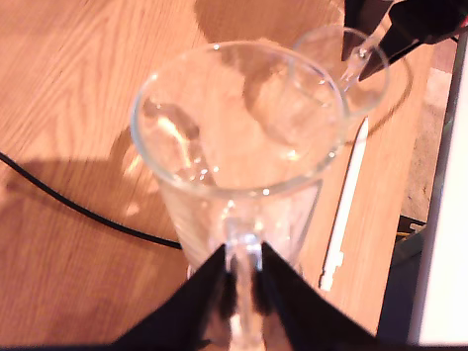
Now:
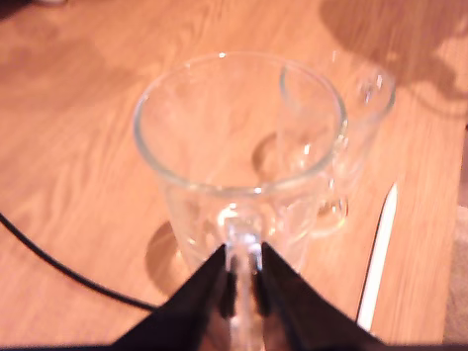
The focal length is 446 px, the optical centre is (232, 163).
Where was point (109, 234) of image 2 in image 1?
[119, 176]
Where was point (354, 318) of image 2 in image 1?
[328, 240]
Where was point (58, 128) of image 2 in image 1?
[43, 57]
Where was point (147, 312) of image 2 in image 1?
[164, 245]
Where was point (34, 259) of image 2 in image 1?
[55, 203]
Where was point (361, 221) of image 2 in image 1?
[337, 155]
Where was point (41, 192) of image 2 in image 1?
[44, 133]
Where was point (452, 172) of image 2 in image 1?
[416, 103]
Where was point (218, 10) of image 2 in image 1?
out of view
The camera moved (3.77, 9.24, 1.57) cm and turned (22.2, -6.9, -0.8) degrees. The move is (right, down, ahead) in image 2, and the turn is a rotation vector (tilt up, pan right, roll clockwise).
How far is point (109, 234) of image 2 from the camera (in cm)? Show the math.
Match in image 1: (119, 176)
Lens distortion: small
Corrected for the turn = (119, 176) rotated by (-22.2, 6.9, 0.8) degrees = (166, 357)
Disparity in y = 357 − 234 = 123 px
Pixels from centre = 357 − 163 = 194 px
Depth = (focal length × move down − pixels from centre × move ahead) / disparity = (446 × 9.24 − 194 × 1.57) / 123 = (4121.04 − 304.58) / 123 = 3816.46 / 123 = 31.0 cm
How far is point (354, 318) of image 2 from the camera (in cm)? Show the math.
Match in image 1: (328, 240)
Lens distortion: small
Corrected for the turn = (328, 240) rotated by (-22.2, 6.9, 0.8) degrees = (405, 451)
Disparity in y = 451 − 318 = 133 px
Pixels from centre = 451 − 163 = 288 px
Depth = (focal length × move down − pixels from centre × move ahead) / disparity = (446 × 9.24 − 288 × 1.57) / 133 = (4121.04 − 452.16) / 133 = 3668.88 / 133 = 27.6 cm
